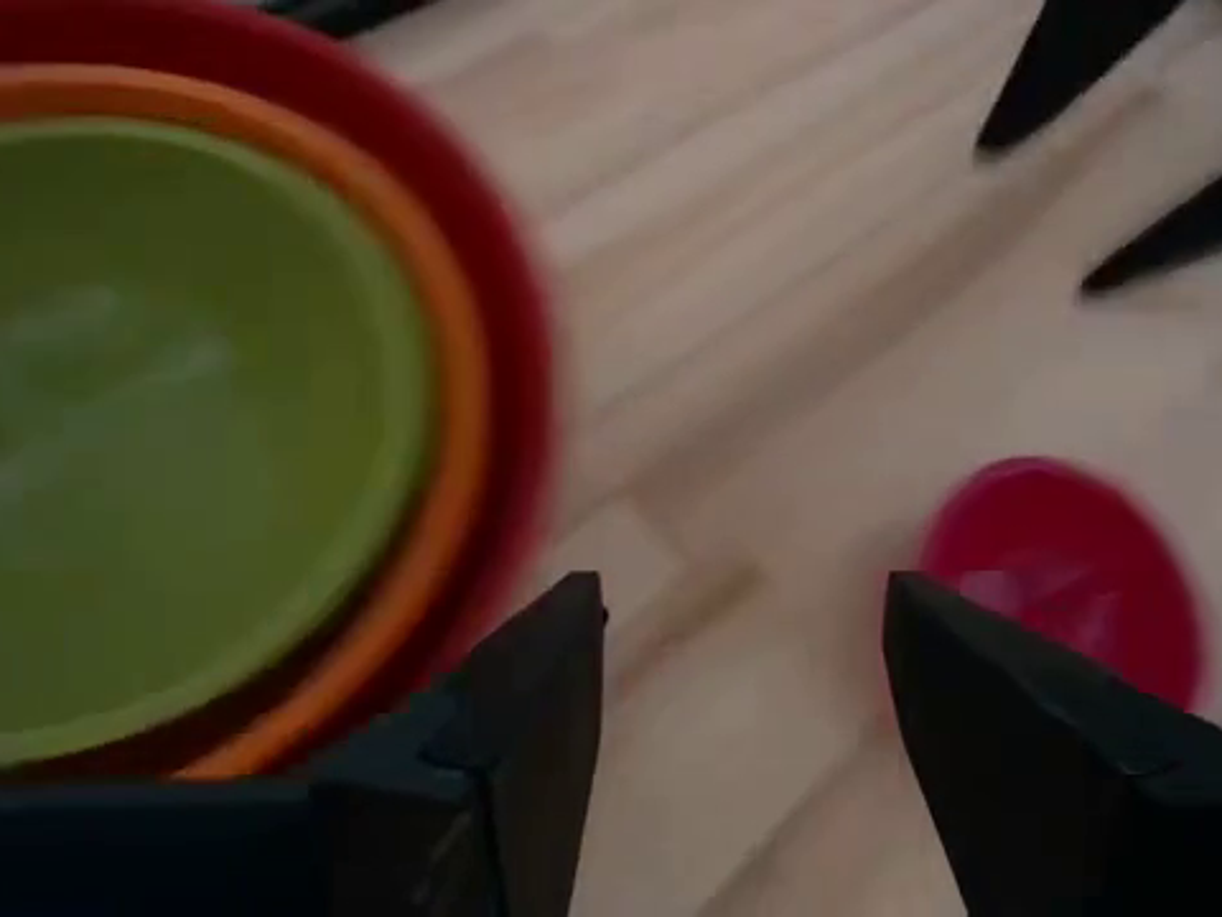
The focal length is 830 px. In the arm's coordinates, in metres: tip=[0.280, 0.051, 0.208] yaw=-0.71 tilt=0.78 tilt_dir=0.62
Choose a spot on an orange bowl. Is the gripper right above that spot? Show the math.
Orange bowl: pixel (451, 332)
Where the gripper would land: (573, 742)
Offset right in the image ~ -0.054 m
Offset up in the image ~ 0.109 m
Image right, in the arm's axes = (cos(yaw), sin(yaw)) = (cos(-0.71), sin(-0.71)) = (0.758, -0.652)
Image up, in the arm's axes = (-sin(yaw), cos(yaw)) = (0.652, 0.758)
Move = offset right * image right + offset up * image up = -0.054 * (0.758, -0.652) + 0.109 * (0.652, 0.758) = (0.030, 0.118) m
New position = tip + move = (0.280, 0.051) + (0.030, 0.118) = (0.310, 0.169) m
Length of the move = sqrt(0.030**2 + 0.118**2) = 0.122 m
Lined up (within 0.02 m)? 0.122 >= 0.02, so no
